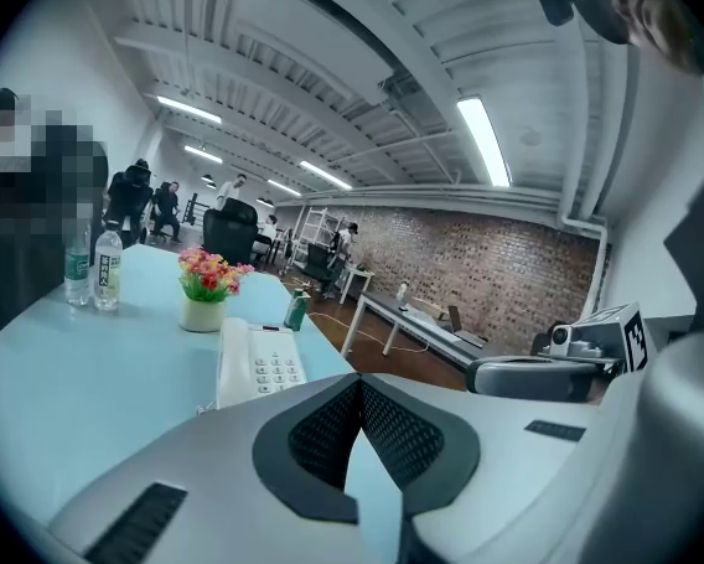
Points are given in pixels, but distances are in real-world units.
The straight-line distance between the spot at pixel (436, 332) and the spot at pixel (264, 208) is 18.9 ft.
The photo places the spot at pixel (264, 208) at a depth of 17.1 ft.
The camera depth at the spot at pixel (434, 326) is 4.3 ft.
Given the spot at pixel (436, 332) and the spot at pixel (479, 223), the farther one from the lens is the spot at pixel (479, 223).
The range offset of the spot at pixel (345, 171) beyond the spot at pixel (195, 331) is 13.1 ft.
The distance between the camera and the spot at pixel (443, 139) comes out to 6.4 ft.
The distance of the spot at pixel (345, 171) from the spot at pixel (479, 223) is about 11.3 ft.
